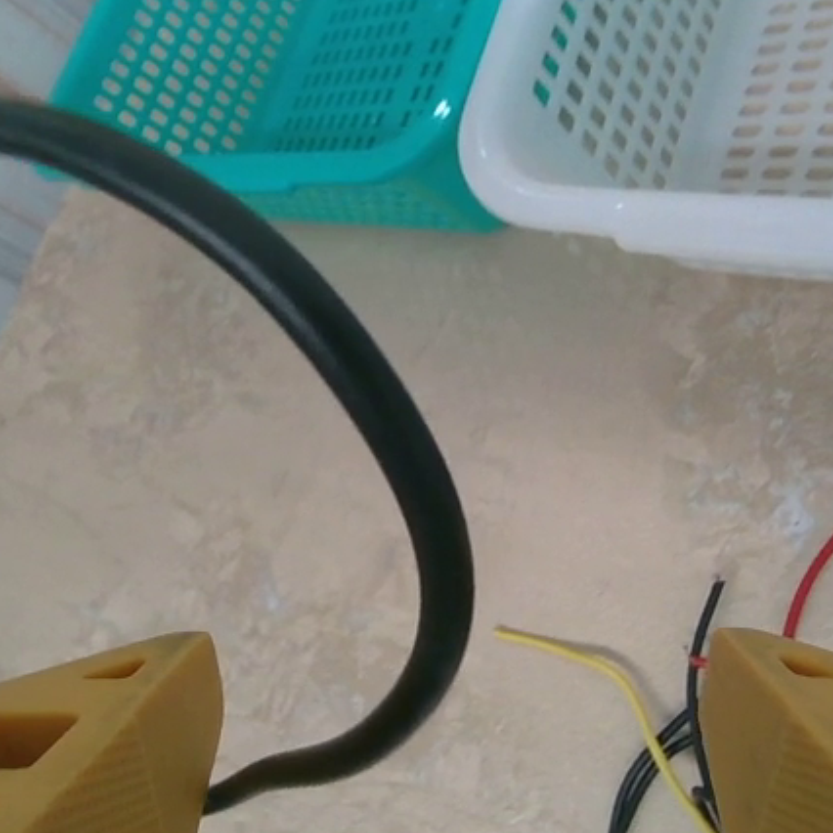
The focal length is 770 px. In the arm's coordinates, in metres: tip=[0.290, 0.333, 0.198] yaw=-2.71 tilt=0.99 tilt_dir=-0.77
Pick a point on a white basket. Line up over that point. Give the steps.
White basket: pixel (822, 100)
Spot straight below the gripper: (460, 666)
Offset right in the picture ≈ 0.060 m
Offset up in the picture ≈ 0.210 m
Picture right, in the arm's axes = (cos(yaw), sin(yaw)) = (cos(-2.71), sin(-2.71)) = (-0.908, -0.418)
Picture up, in the arm's axes = (-sin(yaw), cos(yaw)) = (0.418, -0.908)
Move = offset right * picture right + offset up * picture up = 0.060 * (-0.908, -0.418) + 0.210 * (0.418, -0.908) = (0.033, -0.216) m
Goal = tip + move = (0.290, 0.333) + (0.033, -0.216) = (0.323, 0.117) m
Distance to move = sqrt(0.033^2 + (-0.216)^2) = 0.219 m
Lined up to begin with (within 0.02 m)? 0.219 >= 0.02, so no
